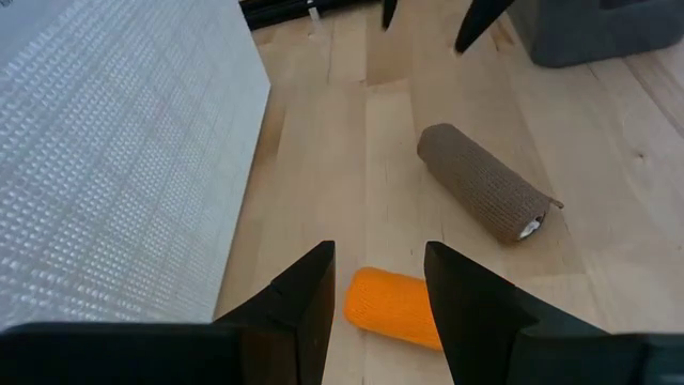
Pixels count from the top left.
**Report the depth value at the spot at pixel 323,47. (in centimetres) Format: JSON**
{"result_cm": 48.9}

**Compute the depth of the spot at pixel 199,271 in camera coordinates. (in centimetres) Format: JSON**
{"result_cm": 25.6}

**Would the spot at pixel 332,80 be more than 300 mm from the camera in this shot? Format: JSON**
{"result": true}

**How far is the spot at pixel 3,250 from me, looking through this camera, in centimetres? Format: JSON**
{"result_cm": 13.5}

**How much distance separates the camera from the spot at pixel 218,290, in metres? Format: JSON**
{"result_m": 0.278}

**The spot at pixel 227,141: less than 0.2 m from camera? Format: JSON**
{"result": false}

